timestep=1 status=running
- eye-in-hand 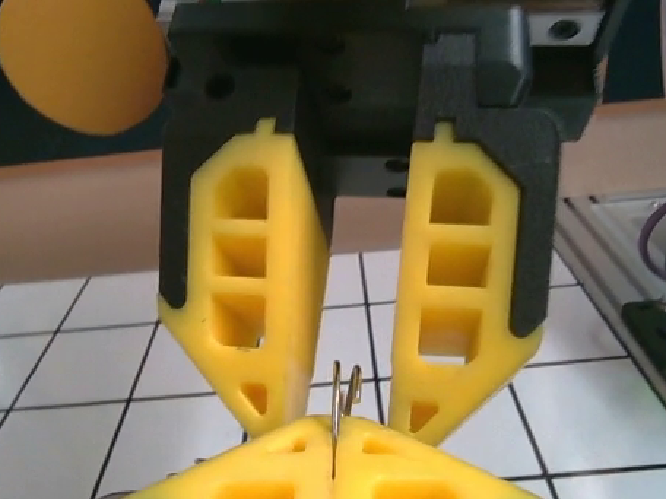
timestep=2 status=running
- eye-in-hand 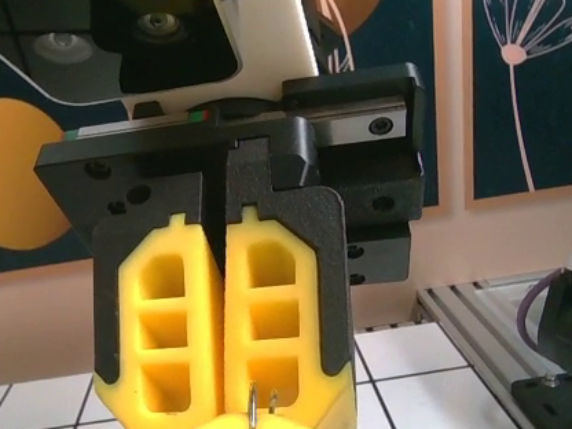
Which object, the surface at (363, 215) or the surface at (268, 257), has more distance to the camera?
the surface at (363, 215)

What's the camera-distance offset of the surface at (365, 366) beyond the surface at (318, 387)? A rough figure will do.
around 46 centimetres

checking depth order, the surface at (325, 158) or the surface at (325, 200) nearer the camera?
the surface at (325, 200)

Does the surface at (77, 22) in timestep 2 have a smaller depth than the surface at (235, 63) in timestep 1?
yes

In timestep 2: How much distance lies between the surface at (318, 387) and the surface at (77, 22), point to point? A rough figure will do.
around 8 centimetres

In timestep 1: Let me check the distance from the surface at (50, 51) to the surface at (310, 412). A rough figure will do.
around 46 centimetres

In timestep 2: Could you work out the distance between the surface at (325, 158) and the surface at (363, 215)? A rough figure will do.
around 2 centimetres

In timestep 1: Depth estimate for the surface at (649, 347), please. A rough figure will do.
around 45 centimetres

